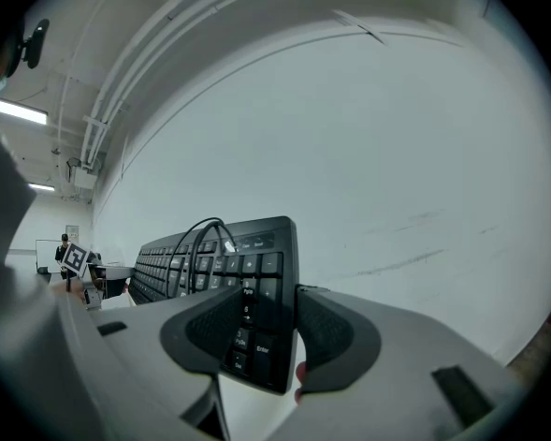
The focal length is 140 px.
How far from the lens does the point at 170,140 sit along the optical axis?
33.54 inches

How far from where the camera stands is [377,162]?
1.336 feet

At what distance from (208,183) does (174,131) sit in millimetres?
723

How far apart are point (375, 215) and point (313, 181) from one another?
0.235m

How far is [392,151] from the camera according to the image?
38.8 centimetres

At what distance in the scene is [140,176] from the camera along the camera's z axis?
982 millimetres

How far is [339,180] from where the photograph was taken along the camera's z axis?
450 mm

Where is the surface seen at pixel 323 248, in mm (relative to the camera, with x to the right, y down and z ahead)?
(157, 93, 451)

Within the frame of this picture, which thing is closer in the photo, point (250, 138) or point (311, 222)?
point (311, 222)

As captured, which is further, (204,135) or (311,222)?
(204,135)

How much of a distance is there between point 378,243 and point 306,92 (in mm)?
704

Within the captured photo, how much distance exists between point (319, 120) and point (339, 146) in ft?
0.488

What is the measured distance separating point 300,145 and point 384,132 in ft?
1.078

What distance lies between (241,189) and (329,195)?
350mm

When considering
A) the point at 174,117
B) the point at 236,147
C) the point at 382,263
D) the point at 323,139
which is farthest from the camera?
the point at 174,117

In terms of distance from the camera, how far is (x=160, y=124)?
993 millimetres

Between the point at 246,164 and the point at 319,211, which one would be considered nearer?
the point at 319,211

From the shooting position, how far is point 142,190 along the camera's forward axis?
3.053 ft

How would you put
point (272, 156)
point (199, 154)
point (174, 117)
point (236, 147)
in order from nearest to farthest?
point (272, 156) → point (236, 147) → point (199, 154) → point (174, 117)

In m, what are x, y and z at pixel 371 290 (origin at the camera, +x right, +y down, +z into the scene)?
(0.312, 0.227, 0.385)

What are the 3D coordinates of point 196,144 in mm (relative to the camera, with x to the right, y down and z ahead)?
(-475, -461, 722)

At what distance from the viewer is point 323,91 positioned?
0.487 metres

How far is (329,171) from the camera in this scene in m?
0.462
